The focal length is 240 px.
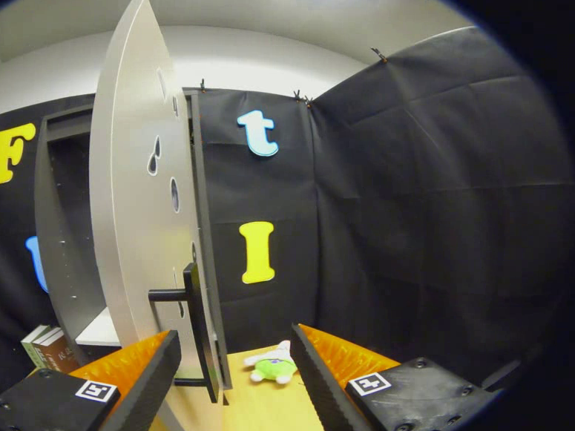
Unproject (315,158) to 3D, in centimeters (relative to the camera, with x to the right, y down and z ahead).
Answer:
(15.9, -34.4, 125.8)

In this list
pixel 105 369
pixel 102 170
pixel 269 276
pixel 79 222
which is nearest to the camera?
pixel 105 369

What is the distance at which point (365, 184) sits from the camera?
1.013 meters

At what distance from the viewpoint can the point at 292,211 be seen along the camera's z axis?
1.186m

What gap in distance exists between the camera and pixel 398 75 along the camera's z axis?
2.305 ft

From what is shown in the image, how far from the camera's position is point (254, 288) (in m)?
1.096

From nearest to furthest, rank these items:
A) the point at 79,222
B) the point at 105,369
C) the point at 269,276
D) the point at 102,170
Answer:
the point at 105,369
the point at 102,170
the point at 79,222
the point at 269,276

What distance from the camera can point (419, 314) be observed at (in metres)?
0.745

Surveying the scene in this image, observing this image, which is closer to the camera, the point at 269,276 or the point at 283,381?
the point at 283,381

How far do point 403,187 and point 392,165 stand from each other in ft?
0.348

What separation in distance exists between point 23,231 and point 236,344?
1.166 m

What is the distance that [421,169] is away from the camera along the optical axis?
0.747m

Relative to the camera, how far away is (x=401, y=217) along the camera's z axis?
0.856 metres

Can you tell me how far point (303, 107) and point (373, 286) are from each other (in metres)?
1.121

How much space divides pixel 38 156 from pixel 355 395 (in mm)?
607

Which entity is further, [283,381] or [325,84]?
[325,84]

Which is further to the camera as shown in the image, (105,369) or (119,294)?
(119,294)

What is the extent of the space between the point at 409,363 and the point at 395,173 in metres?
0.900

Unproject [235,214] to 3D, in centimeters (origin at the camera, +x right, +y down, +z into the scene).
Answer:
(-23.1, -0.8, 107.0)

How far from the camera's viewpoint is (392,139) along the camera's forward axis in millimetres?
841

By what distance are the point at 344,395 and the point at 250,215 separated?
41.49 inches

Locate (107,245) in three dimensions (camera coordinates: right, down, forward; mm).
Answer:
(-96, 18, 104)

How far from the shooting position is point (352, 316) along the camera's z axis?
1.066 m
